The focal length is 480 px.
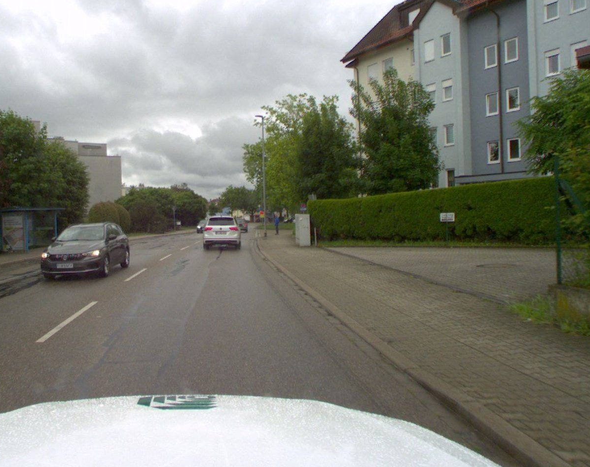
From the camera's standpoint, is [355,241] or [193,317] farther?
[355,241]

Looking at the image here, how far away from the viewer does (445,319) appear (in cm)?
719

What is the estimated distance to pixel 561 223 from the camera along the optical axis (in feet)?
23.2

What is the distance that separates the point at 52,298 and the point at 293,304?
183 inches

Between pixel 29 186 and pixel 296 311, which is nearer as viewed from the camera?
pixel 296 311

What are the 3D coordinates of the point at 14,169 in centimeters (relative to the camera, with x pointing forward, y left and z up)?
(2399, 1573, 353)

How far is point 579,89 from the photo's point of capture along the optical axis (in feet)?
73.2

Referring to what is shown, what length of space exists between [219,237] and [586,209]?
17.3m

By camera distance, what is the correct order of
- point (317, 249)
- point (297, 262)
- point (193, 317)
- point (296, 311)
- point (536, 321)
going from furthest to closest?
point (317, 249)
point (297, 262)
point (296, 311)
point (193, 317)
point (536, 321)

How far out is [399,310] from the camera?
8.04 meters

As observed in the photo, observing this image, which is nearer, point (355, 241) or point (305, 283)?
point (305, 283)

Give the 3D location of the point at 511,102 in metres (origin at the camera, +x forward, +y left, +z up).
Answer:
(31.15, -11.75, 7.44)

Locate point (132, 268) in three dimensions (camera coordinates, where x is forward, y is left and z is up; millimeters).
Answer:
(14268, 5040, -1091)

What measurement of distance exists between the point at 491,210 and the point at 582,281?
1143cm

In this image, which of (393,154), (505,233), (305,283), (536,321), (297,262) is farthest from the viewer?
(393,154)

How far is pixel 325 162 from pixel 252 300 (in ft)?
77.6

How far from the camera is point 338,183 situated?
3257 cm

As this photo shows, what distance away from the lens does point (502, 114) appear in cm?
3137

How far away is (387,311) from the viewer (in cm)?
798

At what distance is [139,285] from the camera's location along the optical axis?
33.8ft

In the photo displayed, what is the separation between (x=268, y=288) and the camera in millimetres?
10406

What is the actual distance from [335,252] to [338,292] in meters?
8.71

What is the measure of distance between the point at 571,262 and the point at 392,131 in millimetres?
21760
